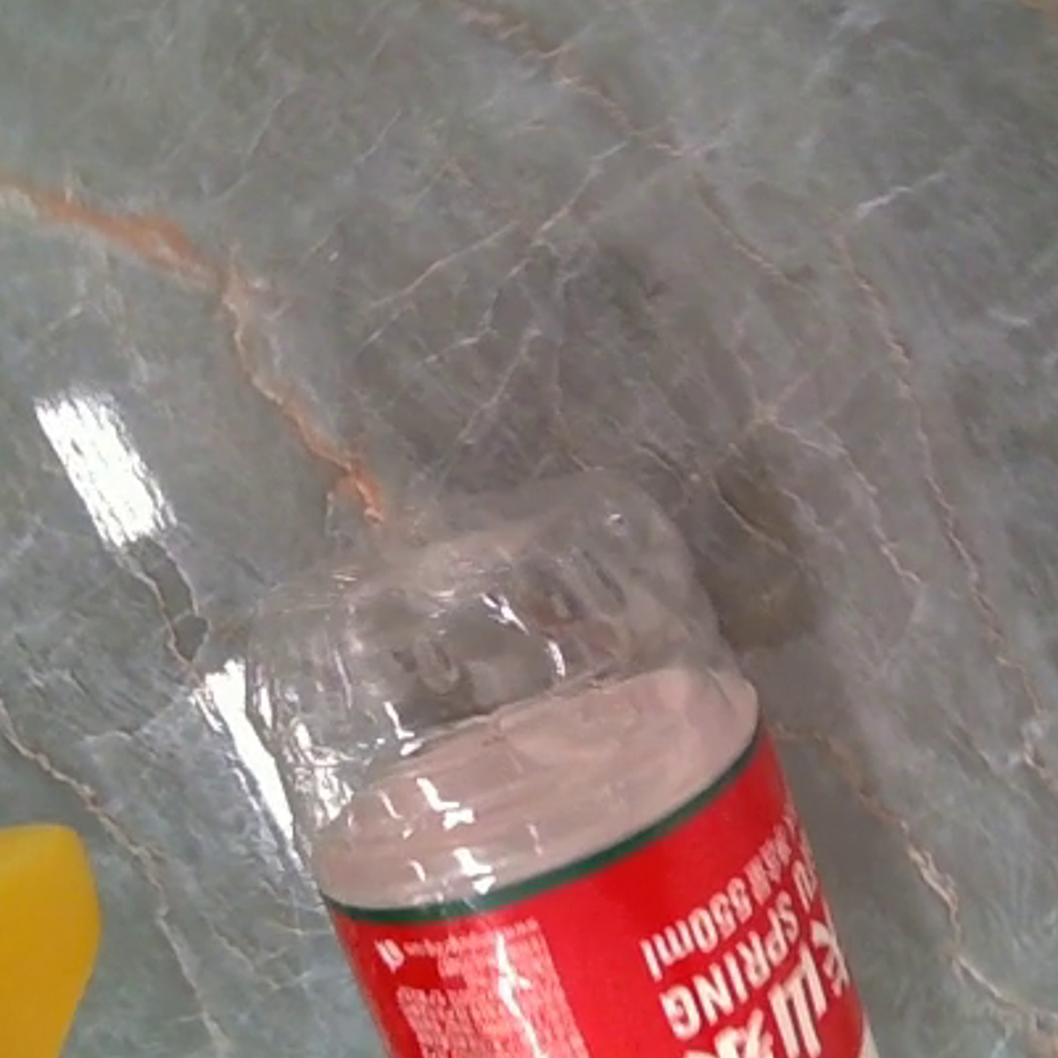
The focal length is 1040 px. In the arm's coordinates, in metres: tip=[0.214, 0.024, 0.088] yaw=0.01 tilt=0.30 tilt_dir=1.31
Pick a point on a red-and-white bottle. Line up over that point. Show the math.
Red-and-white bottle: pixel (507, 716)
Where the gripper would land: (586, 747)
Error right in the picture ≈ -0.009 m
Error up in the picture ≈ 0.002 m
Picture right, in the arm's axes = (cos(yaw), sin(yaw)) = (cos(0.01), sin(0.01)) = (1.000, 0.010)
Picture up, in the arm's axes = (-sin(yaw), cos(yaw)) = (-0.010, 1.000)
Move = error right · picture right + error up · picture up = -0.009 · (1.000, 0.010) + 0.002 · (-0.010, 1.000) = (-0.009, 0.002) m
New position = tip + move = (0.214, 0.024) + (-0.009, 0.002) = (0.205, 0.026) m
Distance to move = √((-0.009)² + 0.002²) = 0.009 m
Already lined up (within 0.02 m)? 0.009 < 0.02, so yes
